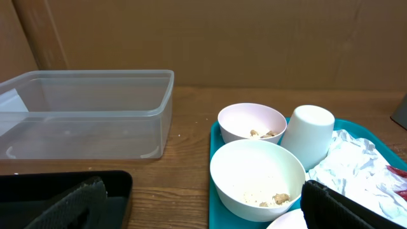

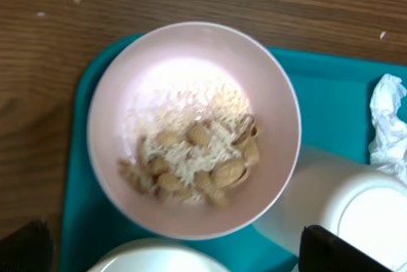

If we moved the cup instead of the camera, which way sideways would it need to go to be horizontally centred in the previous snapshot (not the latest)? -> left
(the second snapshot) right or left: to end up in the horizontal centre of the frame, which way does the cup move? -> left
